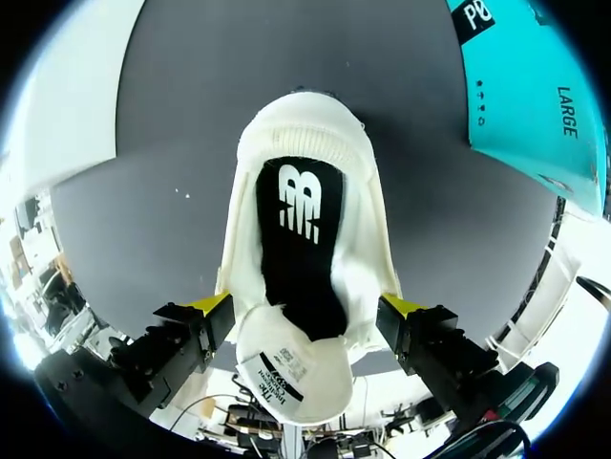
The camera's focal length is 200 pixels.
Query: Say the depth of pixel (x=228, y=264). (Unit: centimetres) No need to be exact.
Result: 10
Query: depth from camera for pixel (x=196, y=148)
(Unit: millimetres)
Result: 158
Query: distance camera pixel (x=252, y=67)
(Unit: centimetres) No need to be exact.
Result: 13
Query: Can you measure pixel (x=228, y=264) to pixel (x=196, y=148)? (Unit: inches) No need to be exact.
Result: 5
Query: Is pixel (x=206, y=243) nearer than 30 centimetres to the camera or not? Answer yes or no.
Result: Yes.
